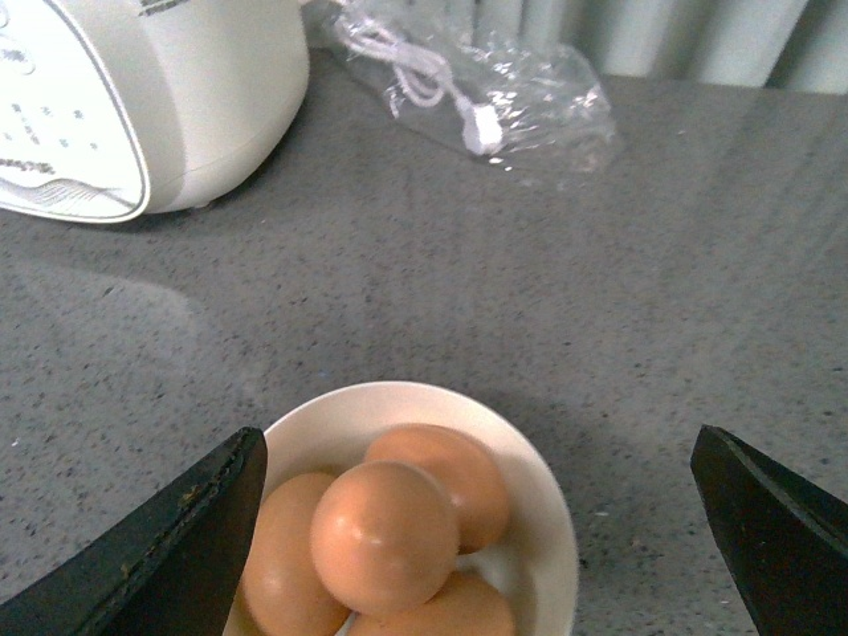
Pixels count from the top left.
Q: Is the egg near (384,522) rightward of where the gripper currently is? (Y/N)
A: N
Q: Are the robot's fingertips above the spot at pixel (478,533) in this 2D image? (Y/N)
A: Y
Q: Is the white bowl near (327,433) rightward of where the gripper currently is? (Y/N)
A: N
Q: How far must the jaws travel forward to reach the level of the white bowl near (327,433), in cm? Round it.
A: 8 centimetres
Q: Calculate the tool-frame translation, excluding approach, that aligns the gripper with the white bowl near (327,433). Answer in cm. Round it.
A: 4 centimetres to the left; 6 centimetres down
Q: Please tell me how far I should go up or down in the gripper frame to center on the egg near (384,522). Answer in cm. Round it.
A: 4 centimetres down
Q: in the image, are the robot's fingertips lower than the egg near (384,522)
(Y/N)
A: N
